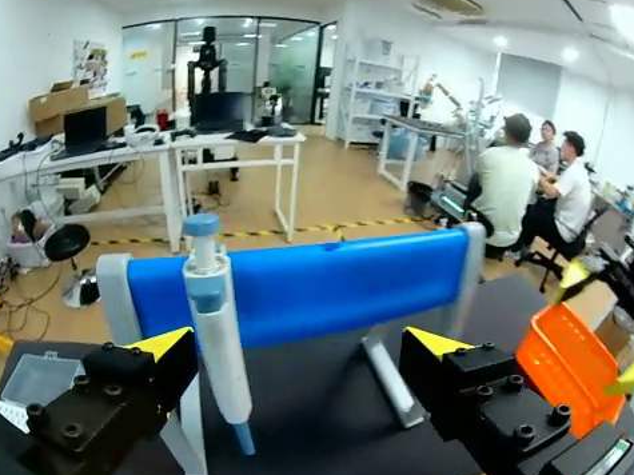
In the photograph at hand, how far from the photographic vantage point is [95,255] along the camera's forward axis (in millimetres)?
1588

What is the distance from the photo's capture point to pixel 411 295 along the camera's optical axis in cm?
21.8

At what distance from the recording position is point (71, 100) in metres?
1.92

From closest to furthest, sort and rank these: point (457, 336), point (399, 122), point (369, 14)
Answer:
point (457, 336) < point (399, 122) < point (369, 14)

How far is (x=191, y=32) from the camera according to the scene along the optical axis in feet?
12.92

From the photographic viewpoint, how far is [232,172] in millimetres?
2906

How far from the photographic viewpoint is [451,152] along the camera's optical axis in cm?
513.2

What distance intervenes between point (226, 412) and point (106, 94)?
17.157 ft

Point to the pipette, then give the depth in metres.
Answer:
[216,342], 0.138 metres

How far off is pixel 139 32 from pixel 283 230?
16.634 feet

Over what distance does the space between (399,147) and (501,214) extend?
9.006 feet

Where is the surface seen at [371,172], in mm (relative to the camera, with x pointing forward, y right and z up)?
(3492, 702, 815)

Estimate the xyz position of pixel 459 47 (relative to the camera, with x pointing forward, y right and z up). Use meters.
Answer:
(4.099, 2.886, 3.656)

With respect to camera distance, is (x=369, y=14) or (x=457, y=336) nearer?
(x=457, y=336)

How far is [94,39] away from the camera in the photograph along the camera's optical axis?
7.852 feet

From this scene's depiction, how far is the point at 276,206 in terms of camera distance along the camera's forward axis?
2.30m

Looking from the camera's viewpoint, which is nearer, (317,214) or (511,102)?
(317,214)

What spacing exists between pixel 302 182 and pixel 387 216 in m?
0.99
